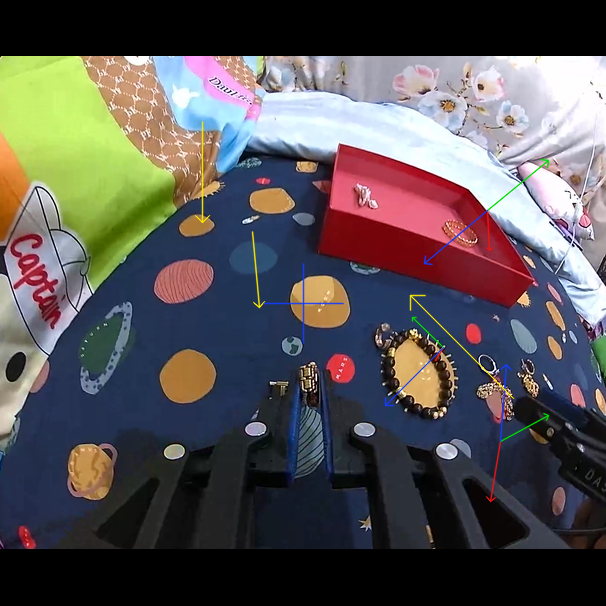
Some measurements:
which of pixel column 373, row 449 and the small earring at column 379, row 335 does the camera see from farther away small earring at column 379, row 335
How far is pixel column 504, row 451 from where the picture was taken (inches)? 5.5
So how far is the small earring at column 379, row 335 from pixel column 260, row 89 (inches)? 31.4
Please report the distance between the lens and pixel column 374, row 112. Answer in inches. 32.5
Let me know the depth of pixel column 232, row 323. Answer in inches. 7.0
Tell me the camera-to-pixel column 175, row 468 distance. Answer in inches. 2.1
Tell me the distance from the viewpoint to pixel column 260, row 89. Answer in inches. 23.6
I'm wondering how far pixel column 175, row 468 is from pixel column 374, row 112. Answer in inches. 45.1
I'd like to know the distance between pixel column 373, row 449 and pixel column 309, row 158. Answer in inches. 17.0
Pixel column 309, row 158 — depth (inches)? 15.6
